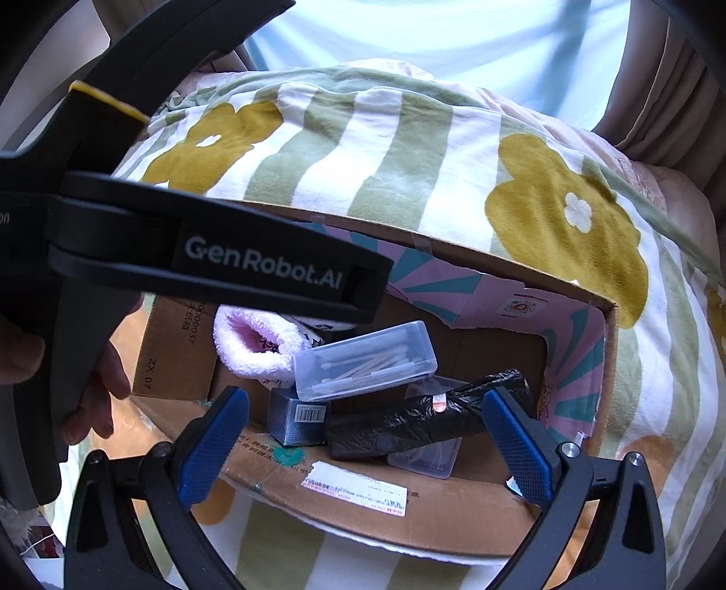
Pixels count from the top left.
Measured from the camera, the point at (287, 142) is 33.3 centimetres away.
The estimated depth of the point at (470, 474) from the camera is 19.0 centimetres.
The estimated depth of the point at (518, 328) from the camera is 20.5 centimetres.
The range from the camera to the point at (220, 338) is 17.9 centimetres.
The distance separating the point at (220, 338) and the point at (560, 368) is roughly 25.9 centimetres.
In the real scene, the point at (252, 318) and the point at (470, 474) are separated by 21.1 centimetres, point to point.
